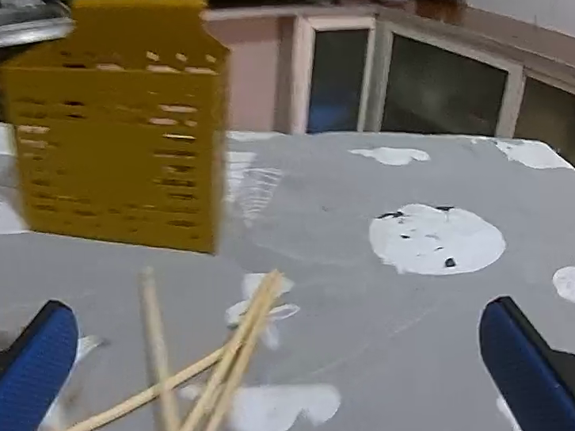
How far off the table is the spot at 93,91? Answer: 11.1 cm.
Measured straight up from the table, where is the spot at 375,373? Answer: 0.0 cm.
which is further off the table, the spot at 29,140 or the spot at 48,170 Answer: The spot at 29,140.
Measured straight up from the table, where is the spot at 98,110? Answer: 9.8 cm.
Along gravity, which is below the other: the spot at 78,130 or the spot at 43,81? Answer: The spot at 78,130.
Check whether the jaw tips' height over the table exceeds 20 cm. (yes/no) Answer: No.
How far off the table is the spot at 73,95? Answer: 10.7 cm.
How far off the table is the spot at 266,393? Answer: 0.0 cm.
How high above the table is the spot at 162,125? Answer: 9.0 cm.
